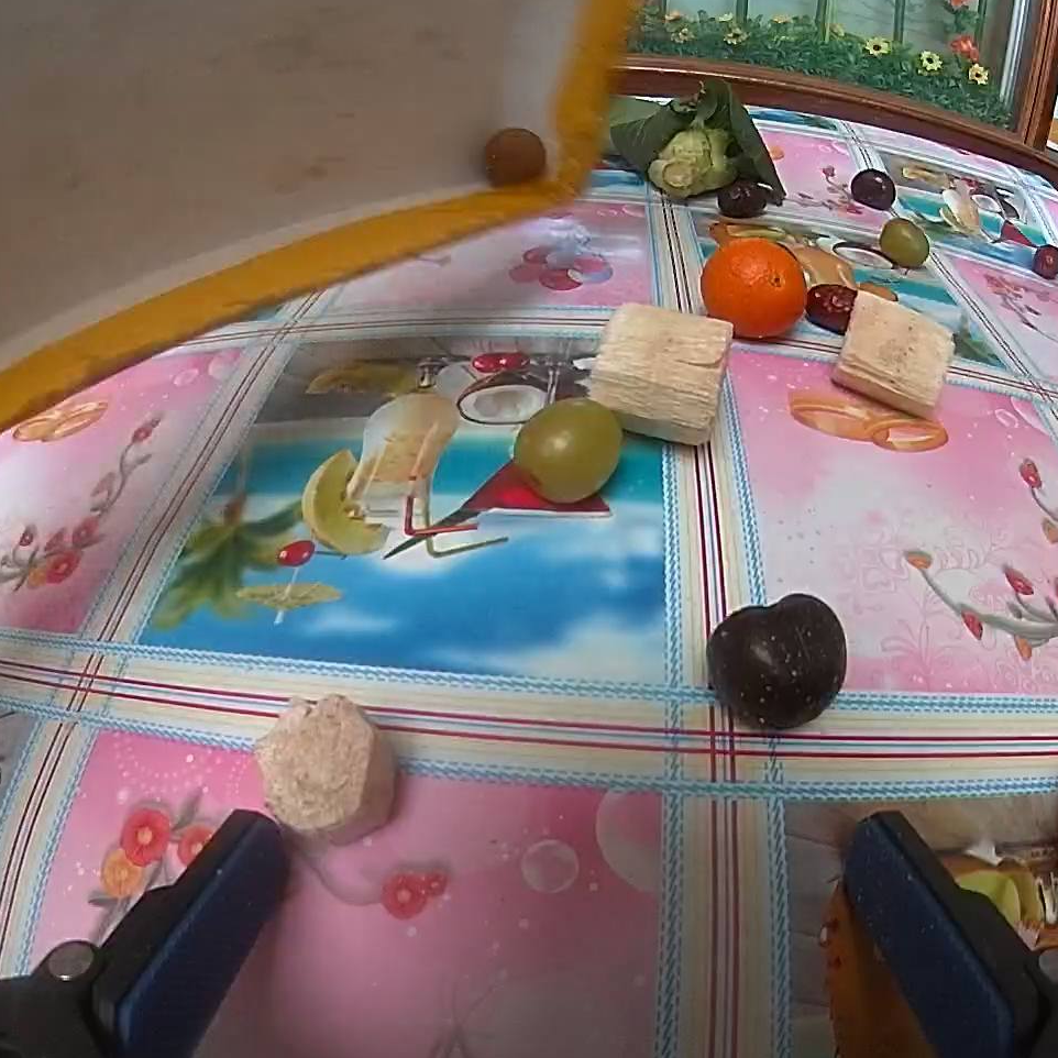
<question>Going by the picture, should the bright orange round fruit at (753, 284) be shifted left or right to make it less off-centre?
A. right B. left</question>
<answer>B</answer>
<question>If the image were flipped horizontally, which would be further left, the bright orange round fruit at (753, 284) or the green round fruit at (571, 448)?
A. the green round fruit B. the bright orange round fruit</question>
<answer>B</answer>
